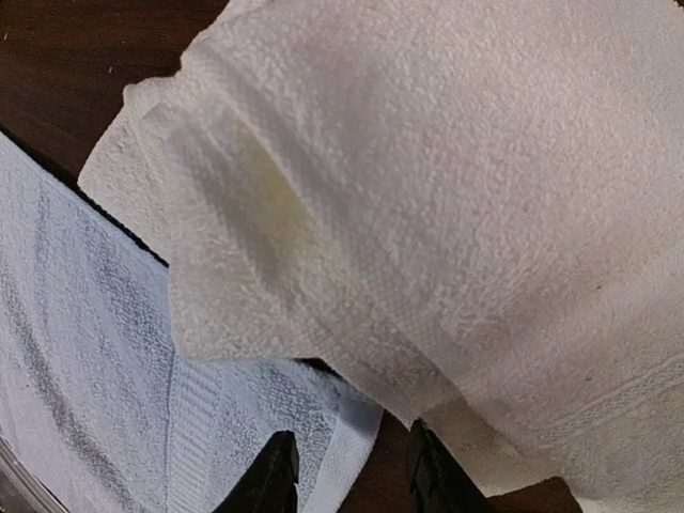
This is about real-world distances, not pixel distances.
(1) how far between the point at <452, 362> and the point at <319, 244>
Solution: 3.6cm
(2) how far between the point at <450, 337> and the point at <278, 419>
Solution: 8.1cm
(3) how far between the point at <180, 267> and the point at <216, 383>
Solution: 7.3cm
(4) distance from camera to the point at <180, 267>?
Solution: 6.9cm
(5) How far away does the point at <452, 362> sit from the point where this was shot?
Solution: 6.8cm
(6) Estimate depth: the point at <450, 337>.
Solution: 6.5cm
